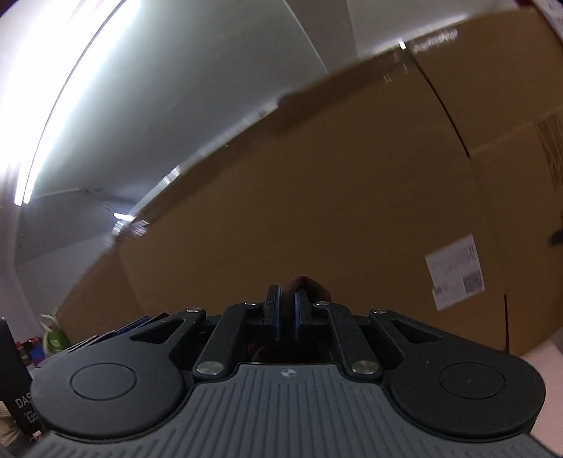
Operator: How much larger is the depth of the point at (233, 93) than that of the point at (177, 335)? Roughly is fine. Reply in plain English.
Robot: Something like 177 cm.
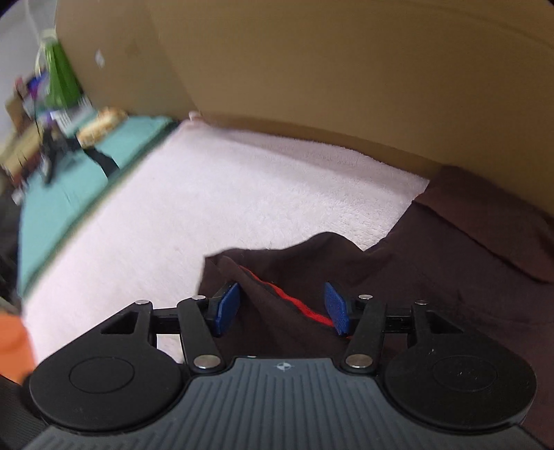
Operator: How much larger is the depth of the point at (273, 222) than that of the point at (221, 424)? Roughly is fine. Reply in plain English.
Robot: Something like 17 cm.
